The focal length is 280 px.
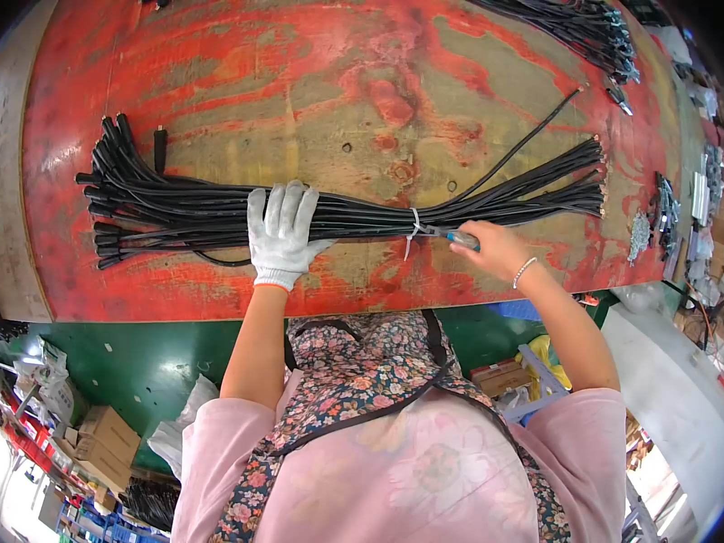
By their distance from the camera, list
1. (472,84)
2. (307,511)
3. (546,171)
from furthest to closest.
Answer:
(546,171), (472,84), (307,511)

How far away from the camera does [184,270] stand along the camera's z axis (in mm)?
432

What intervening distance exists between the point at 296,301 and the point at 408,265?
213mm

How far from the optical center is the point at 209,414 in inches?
9.04

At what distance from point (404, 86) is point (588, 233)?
591 millimetres

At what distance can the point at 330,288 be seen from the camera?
19.47 inches

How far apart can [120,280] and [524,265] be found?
28.61 inches

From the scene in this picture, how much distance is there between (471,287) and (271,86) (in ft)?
1.712

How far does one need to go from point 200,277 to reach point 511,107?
673mm

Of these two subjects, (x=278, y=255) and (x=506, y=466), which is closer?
(x=506, y=466)

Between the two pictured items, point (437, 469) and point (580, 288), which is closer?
point (437, 469)

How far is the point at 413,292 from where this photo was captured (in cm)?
52.5

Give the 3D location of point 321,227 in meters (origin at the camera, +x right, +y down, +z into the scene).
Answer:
(-0.062, -0.067, 0.418)

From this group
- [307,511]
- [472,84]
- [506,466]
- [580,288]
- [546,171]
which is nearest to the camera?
[307,511]

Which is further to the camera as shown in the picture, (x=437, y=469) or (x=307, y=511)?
(x=437, y=469)

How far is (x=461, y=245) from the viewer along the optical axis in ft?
1.324

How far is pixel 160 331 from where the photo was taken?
120.6 centimetres

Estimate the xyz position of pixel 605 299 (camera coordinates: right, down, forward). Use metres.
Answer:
(2.122, 0.197, 1.699)

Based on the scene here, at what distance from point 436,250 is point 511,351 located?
1601 mm

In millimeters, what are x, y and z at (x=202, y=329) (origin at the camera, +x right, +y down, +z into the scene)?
(-881, 313, 1336)

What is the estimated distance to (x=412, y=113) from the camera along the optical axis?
15.79 inches

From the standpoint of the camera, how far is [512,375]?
1.531m

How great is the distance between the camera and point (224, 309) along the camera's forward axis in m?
0.473
